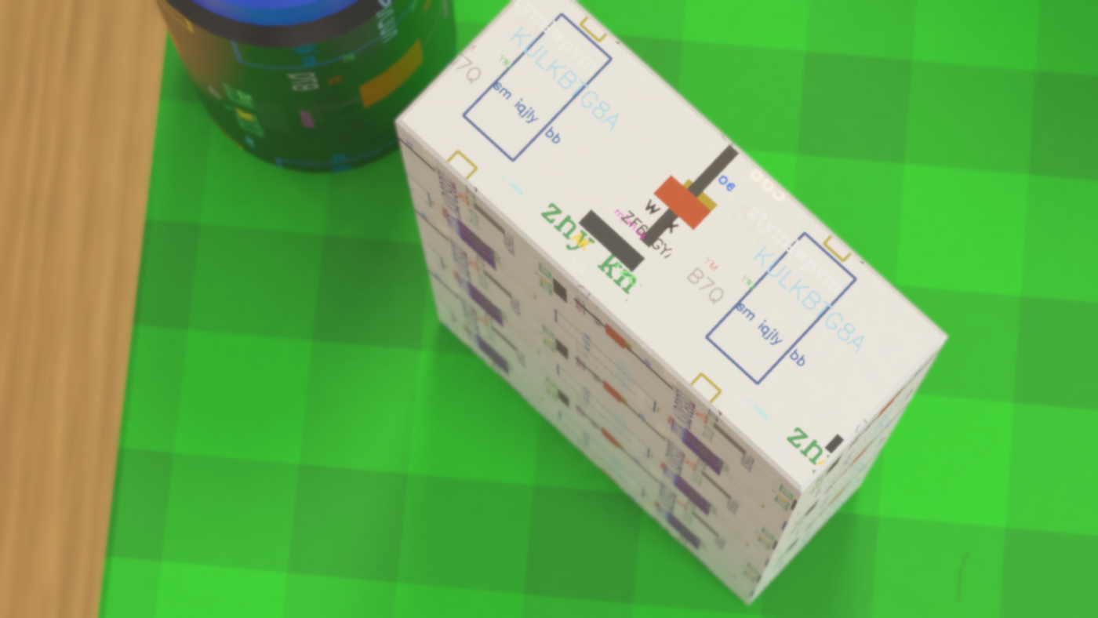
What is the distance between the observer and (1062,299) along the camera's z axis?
0.725 meters

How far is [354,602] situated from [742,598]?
0.276 ft

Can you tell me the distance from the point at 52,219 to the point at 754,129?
0.883m

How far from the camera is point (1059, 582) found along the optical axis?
0.713 meters

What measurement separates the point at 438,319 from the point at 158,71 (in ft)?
2.888

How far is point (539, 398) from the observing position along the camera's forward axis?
700mm

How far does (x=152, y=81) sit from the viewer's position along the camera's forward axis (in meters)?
1.582

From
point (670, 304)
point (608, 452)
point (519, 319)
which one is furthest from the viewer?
point (608, 452)

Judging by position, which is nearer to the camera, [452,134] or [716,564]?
[452,134]

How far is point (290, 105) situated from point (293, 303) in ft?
0.233

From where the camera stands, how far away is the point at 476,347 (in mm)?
713

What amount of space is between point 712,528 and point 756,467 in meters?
0.106

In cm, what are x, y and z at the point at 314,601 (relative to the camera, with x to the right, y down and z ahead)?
(-5.1, 6.4, 71.4)

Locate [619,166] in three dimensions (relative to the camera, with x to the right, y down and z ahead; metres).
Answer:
(0.012, -0.024, 0.549)

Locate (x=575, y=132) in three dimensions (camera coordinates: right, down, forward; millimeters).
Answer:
(4, -30, 551)

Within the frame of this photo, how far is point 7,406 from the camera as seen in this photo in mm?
1552

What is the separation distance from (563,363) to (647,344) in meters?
0.088

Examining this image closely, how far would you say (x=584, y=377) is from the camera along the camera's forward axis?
0.624 metres

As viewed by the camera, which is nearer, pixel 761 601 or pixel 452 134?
pixel 452 134

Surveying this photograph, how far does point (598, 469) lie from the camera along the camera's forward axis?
0.719 m

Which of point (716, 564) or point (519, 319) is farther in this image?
point (716, 564)

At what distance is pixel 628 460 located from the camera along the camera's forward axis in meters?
0.672

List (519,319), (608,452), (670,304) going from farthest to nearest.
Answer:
(608,452), (519,319), (670,304)
